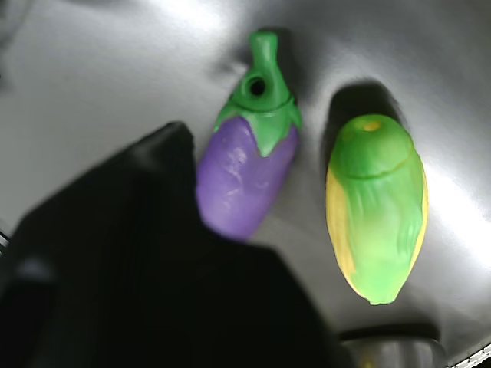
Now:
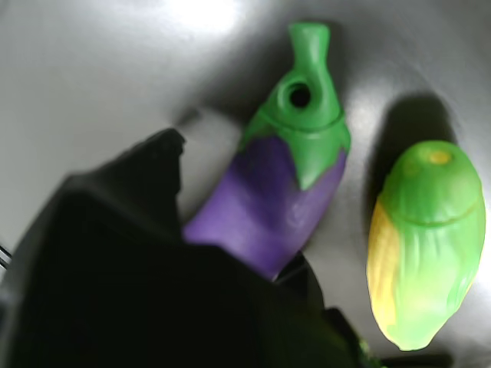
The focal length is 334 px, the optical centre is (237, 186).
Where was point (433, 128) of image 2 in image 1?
[373, 106]
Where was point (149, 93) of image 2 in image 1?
[146, 92]
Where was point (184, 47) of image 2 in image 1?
[172, 55]
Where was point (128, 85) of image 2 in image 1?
[129, 86]
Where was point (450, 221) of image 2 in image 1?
[383, 174]
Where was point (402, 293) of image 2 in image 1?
[354, 240]
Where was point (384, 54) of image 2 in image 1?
[325, 50]
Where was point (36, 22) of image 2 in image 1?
[51, 37]
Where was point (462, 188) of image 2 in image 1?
[391, 148]
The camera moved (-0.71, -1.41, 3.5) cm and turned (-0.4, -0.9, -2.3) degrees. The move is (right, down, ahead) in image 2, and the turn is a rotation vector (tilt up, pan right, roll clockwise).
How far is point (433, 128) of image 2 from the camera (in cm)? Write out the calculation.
In image 1: (373, 106)
Lens distortion: too large to triangulate
Depth ≈ 10.7 cm
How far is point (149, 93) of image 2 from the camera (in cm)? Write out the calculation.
In image 1: (146, 92)
Lens distortion: too large to triangulate
Depth ≈ 12.4 cm
